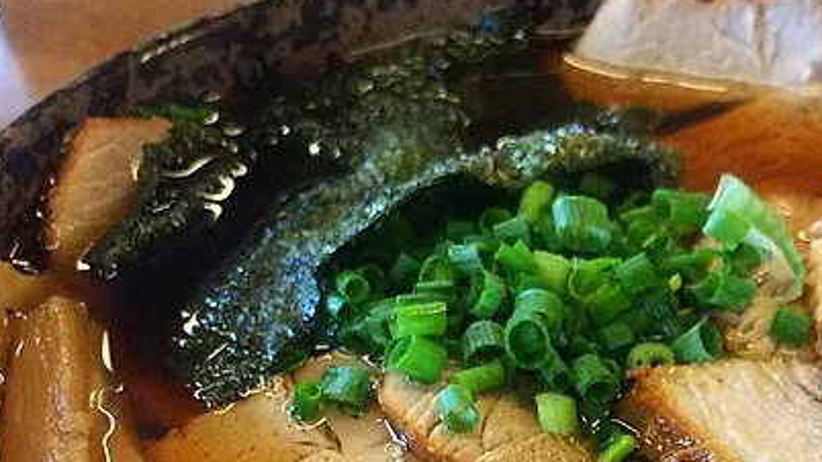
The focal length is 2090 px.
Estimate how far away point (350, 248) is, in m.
0.332
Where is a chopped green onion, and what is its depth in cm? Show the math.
Location: (757, 225)
Edge pixels: (718, 182), (802, 285)
Span in the image = √((802 - 718)² + (285 - 182)²) = 133 px
Physical span ≈ 2.1 cm
Depth = focal length × physical span / span in the image = 2090 × 2.1 / 133 = 33.0 cm
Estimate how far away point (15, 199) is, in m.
0.331
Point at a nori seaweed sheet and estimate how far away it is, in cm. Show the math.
Location: (340, 213)
Edge pixels: (164, 348), (610, 123)
Span in the image = √((610 - 164)² + (348 - 123)²) = 500 px
Physical span ≈ 8.0 cm
Depth = focal length × physical span / span in the image = 2090 × 8.0 / 500 = 33.4 cm
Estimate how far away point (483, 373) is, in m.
0.313
